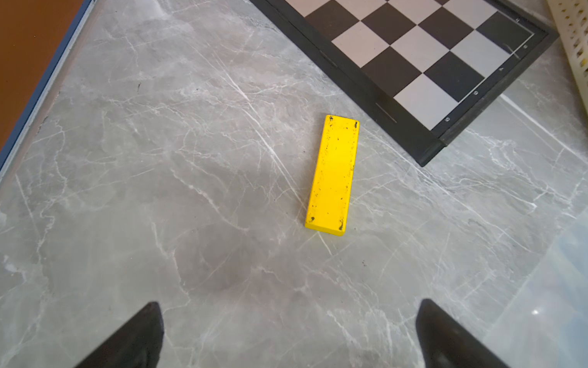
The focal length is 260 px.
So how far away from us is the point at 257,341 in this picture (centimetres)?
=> 18.2 cm
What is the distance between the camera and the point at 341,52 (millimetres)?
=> 213 mm
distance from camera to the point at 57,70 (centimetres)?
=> 25.5 cm
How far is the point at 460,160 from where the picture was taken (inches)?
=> 8.8 in
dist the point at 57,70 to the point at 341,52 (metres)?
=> 0.284 m
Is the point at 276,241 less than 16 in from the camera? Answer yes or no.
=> Yes
